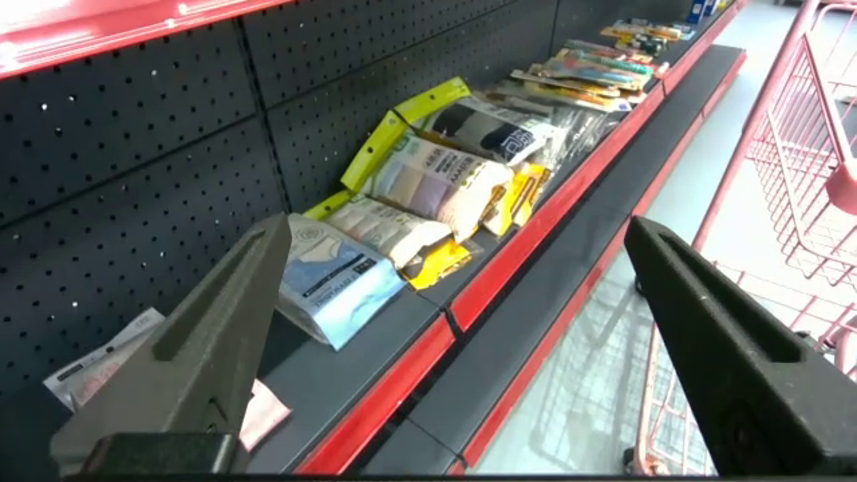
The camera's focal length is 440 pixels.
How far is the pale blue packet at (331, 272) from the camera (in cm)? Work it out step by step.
Physical size ≈ 12.9 cm
Endpoints: (295, 325), (355, 239)
Size in pixels = √((355 − 295)² + (325 − 239)²) = 105 px
Distance = focal length × physical size ÷ size in pixels = 440 × 12.9 ÷ 105 = 54.1 cm
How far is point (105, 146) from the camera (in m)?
0.463
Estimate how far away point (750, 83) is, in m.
2.260
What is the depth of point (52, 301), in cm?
47.8
